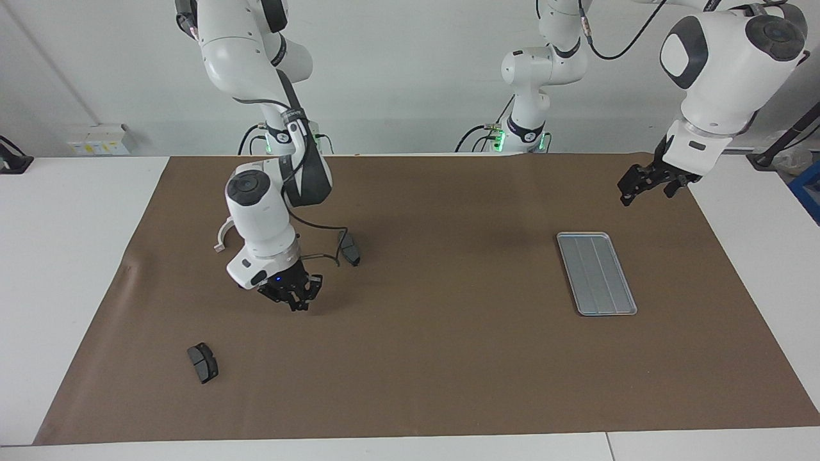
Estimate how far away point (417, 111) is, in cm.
188.8
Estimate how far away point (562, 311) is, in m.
0.941
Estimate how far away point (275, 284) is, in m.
0.760
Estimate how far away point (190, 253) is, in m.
1.017
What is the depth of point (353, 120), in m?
1.909
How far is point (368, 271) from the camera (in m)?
0.994
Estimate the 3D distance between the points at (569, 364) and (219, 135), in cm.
184.1
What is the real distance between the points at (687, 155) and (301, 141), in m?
0.624
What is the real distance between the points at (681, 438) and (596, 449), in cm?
18.2
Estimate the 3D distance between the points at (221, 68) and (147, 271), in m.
0.584
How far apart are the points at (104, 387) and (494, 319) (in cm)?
85.4
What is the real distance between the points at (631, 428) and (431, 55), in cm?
146.7
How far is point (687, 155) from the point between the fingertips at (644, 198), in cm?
21.0
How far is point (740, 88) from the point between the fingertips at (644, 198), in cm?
29.2
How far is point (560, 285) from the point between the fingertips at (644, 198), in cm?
30.1
